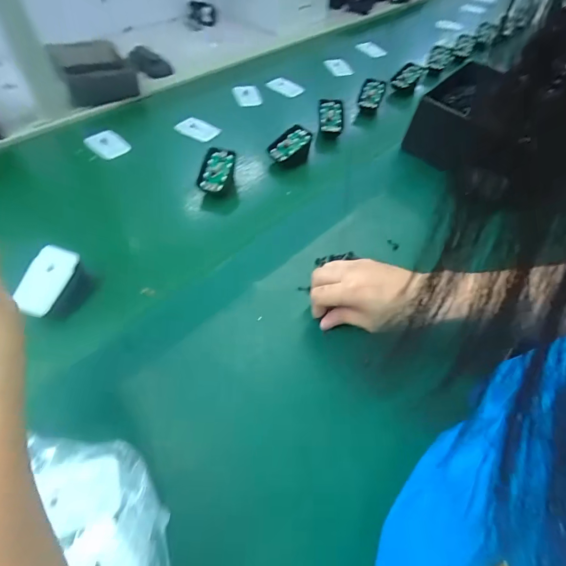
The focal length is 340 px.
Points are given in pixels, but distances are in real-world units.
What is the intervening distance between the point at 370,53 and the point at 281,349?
801 mm

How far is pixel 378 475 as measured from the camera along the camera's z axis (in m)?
0.297

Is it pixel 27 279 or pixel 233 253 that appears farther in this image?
pixel 233 253

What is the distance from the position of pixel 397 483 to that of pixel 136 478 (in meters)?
0.212

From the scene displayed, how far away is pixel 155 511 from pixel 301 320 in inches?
8.15

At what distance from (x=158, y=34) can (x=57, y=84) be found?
0.353 meters

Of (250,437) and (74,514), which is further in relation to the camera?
(250,437)

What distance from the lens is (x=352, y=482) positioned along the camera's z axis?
29.8cm

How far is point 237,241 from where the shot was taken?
26.96 inches

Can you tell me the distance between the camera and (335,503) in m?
0.291

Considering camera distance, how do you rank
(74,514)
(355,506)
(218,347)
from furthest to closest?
1. (218,347)
2. (355,506)
3. (74,514)

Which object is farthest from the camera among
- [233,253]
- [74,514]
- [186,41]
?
[186,41]

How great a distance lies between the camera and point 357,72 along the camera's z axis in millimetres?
767

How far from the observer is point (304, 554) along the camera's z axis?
0.270 m

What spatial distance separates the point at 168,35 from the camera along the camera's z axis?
79.8 centimetres

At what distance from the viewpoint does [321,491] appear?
29.7 cm

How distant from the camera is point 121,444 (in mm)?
277

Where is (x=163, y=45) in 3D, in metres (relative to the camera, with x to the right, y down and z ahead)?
(-0.286, -0.567, 0.821)

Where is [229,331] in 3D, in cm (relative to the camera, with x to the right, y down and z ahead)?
(-5.7, 5.1, 36.2)

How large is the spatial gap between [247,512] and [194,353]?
148 mm

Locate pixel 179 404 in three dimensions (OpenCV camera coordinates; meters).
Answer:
(-0.099, 0.117, 0.329)

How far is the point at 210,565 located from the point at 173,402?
0.433 ft

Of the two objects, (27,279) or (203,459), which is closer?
(203,459)
